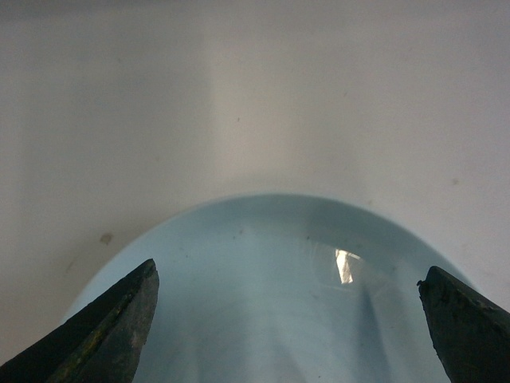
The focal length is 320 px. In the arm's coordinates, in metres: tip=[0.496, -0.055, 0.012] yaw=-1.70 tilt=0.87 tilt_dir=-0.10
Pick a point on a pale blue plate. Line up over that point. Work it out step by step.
Pale blue plate: at (262, 279)
Going straight down, the gripper lands at: (283, 281)
Error right in the picture ≈ -0.009 m
Error up in the picture ≈ 0.001 m
Picture right, in the arm's axes = (cos(yaw), sin(yaw)) = (cos(-1.70), sin(-1.70)) = (-0.129, -0.992)
Picture up, in the arm's axes = (-sin(yaw), cos(yaw)) = (0.992, -0.129)
Move = error right × picture right + error up × picture up = -0.009 × (-0.129, -0.992) + 0.001 × (0.992, -0.129) = (0.002, 0.009) m
Target = tip + move = (0.496, -0.055) + (0.002, 0.009) = (0.498, -0.046) m
Length of the move = √(0.002² + 0.009²) = 0.009 m
Lined up to begin with (within 0.02 m)? 0.009 < 0.02, so yes
